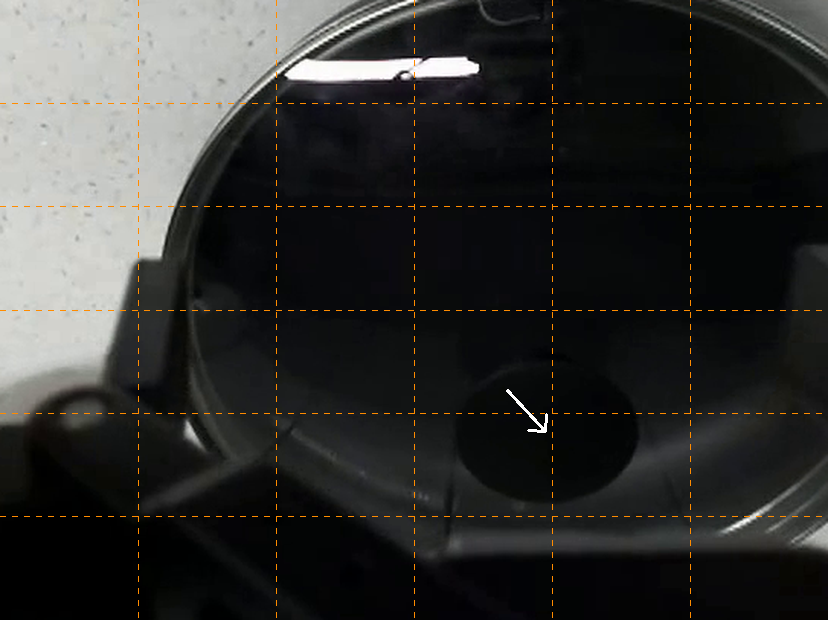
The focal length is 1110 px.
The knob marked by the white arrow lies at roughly 0.36 metres from the camera.
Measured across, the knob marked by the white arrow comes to 0.06 metres.
